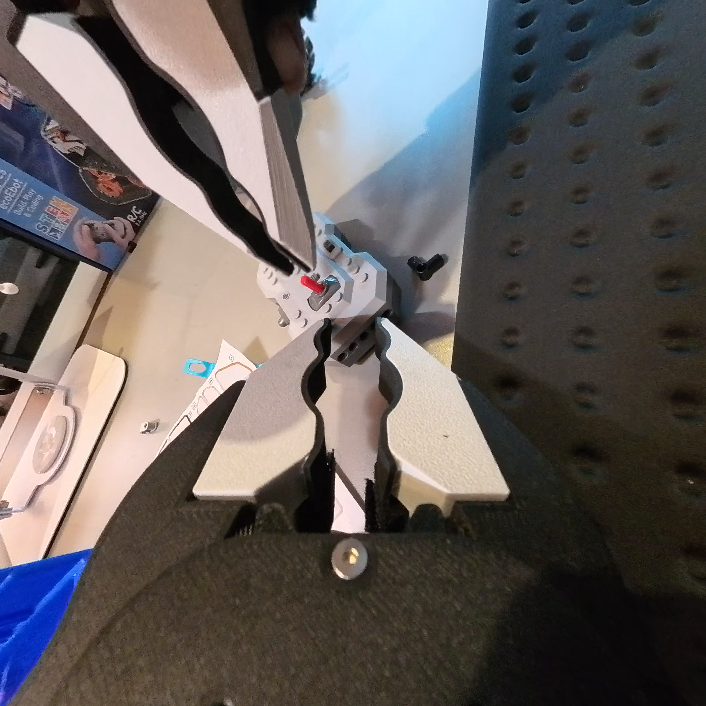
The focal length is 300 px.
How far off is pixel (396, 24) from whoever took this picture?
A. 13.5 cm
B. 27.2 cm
B. 27.2 cm
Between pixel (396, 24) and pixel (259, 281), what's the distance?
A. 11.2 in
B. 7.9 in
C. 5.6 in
A. 11.2 in
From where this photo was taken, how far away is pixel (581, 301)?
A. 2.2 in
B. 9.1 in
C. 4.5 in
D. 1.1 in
C. 4.5 in
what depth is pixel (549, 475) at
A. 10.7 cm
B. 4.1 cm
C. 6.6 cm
C. 6.6 cm
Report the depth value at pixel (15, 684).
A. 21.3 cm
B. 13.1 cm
A. 21.3 cm
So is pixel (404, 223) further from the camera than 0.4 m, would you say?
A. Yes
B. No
B. No
